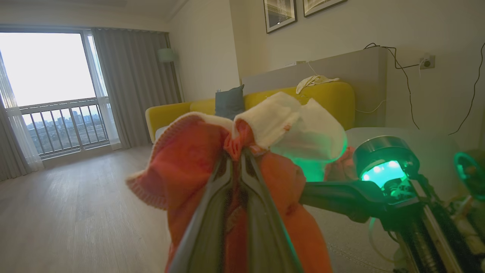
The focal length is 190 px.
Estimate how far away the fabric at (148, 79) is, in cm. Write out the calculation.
Actual span: about 120.5 cm
Endpoints: (106, 89), (174, 73)
Span in the image = sqrt((174 - 106)^2 + (89 - 73)^2) = 70 px
Depth = focal length * actual span / span in the image = 190 * 120.5 / 70 = 327.1 cm
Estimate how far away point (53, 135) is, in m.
2.711
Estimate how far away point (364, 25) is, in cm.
157.2
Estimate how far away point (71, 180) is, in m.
1.988
